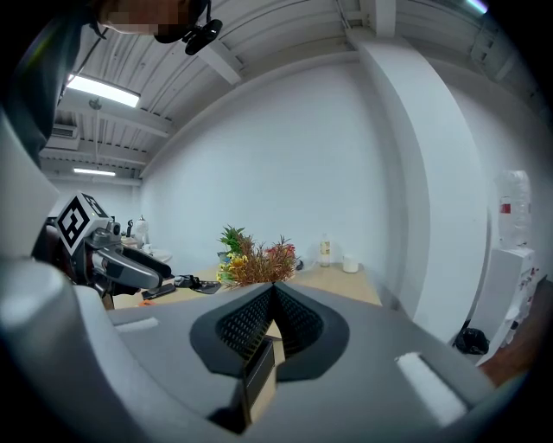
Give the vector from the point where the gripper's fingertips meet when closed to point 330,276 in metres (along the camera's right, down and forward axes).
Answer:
(0.297, 0.259, 0.539)

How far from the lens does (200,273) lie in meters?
0.717

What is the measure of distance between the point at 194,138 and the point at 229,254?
183.6 centimetres

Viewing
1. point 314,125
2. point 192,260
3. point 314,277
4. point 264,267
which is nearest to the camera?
point 264,267

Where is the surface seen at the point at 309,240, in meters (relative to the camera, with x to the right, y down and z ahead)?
(0.236, 0.153, 0.915)

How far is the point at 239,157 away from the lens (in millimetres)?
1151

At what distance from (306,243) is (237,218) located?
2.134 feet

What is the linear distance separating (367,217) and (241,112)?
1555mm

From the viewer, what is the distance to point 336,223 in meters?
0.846

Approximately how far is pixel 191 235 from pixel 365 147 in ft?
6.557

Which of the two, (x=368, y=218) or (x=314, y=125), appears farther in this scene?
(x=314, y=125)

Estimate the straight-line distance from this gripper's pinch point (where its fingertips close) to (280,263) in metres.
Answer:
0.272

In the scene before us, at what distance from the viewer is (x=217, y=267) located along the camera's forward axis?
0.819 metres

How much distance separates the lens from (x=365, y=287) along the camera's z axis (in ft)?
1.570

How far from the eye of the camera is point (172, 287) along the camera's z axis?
490 millimetres

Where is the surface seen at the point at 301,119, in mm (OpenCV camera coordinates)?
(201, -821, 923)

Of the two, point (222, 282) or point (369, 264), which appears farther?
point (369, 264)

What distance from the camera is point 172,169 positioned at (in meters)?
1.698

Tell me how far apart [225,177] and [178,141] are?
4.802ft

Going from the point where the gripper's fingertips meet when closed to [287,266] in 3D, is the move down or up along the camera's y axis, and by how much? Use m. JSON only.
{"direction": "down", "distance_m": 0.088}

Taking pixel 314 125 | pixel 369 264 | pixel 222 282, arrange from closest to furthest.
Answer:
pixel 222 282 → pixel 369 264 → pixel 314 125

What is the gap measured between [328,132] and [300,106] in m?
0.378

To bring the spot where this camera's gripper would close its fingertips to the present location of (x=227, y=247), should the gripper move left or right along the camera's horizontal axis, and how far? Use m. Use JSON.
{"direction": "left", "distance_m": 0.292}

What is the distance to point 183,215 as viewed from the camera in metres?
1.544

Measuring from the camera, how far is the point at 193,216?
1.451 meters

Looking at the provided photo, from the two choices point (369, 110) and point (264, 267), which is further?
point (369, 110)

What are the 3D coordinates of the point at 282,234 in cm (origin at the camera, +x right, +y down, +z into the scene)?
(4.0, 12.3, 99.5)
